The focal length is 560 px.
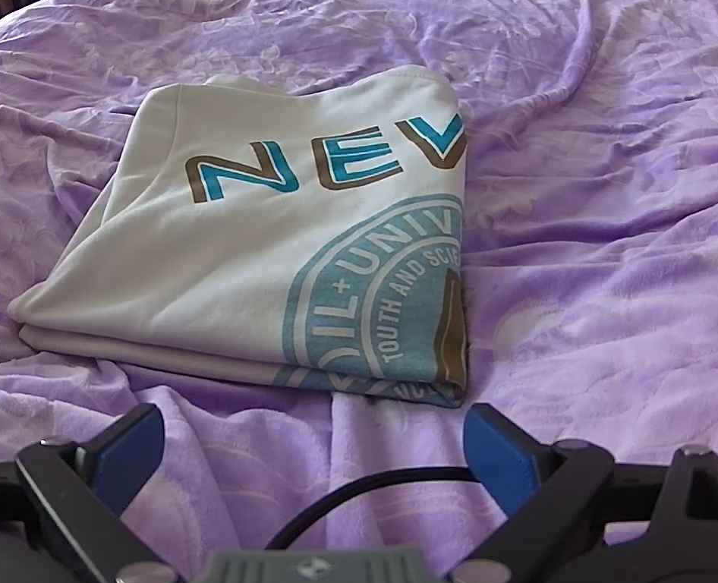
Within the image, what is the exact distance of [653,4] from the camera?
0.702m

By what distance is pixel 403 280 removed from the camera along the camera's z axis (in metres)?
0.281

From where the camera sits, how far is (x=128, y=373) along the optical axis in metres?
0.274

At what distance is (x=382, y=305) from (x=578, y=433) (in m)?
0.113

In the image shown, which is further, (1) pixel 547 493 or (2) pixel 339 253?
(2) pixel 339 253

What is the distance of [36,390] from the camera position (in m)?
0.220

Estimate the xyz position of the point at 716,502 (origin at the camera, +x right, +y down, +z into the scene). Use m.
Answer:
(0.059, 0.034, 0.074)

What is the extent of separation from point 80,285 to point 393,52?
43.4 centimetres

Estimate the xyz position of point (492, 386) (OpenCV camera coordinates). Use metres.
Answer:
(0.061, 0.044, 0.254)

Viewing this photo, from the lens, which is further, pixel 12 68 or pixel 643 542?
pixel 12 68

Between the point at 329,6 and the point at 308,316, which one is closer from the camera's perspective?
the point at 308,316

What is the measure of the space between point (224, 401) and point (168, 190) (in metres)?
0.155

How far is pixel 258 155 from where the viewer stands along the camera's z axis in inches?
14.97

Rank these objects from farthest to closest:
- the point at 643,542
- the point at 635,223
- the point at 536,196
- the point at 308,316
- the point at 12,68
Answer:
the point at 12,68
the point at 536,196
the point at 635,223
the point at 308,316
the point at 643,542

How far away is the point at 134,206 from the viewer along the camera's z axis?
332 millimetres

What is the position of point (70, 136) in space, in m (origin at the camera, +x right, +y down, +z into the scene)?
(-0.232, -0.126, 0.406)

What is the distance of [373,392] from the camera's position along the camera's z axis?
0.265 metres

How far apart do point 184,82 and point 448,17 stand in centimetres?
33.6

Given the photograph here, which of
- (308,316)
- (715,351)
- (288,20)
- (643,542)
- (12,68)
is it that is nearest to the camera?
(643,542)

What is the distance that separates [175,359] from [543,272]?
0.195 m

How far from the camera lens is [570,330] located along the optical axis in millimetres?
258

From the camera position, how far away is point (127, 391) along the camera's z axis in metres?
0.247

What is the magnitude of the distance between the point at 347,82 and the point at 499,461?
1.618 feet
